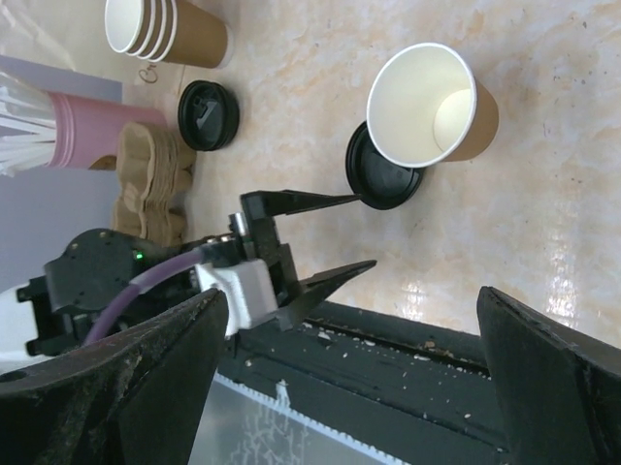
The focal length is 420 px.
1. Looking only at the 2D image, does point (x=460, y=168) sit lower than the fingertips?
no
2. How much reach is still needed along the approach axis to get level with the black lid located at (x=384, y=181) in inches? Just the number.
9.3
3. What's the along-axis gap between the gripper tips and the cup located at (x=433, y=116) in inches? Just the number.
10.0
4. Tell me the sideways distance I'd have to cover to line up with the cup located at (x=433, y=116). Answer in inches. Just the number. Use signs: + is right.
2.7
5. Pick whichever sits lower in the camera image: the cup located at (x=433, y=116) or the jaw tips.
the jaw tips
